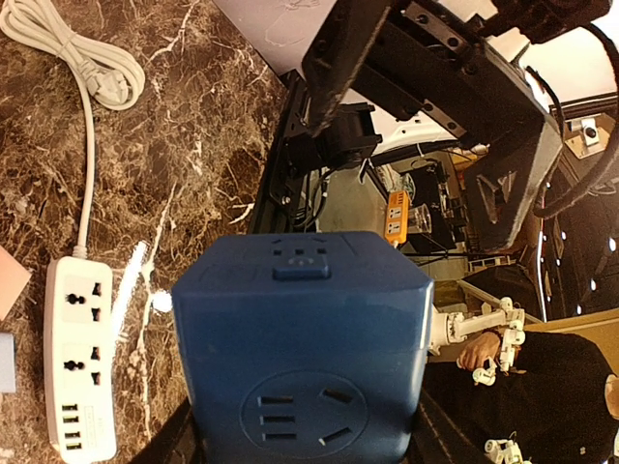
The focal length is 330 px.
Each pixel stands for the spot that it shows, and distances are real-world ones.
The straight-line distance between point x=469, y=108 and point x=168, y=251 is 29.1 cm.
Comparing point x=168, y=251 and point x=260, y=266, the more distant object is point x=168, y=251.
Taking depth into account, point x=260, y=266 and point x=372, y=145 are 38.6 cm apart.
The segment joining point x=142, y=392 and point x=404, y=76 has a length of 32.3 cm.
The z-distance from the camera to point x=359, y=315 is 6.7 cm.
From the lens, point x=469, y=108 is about 16.5 cm away.
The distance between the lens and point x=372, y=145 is 43.0 cm.
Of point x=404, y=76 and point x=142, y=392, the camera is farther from point x=142, y=392.
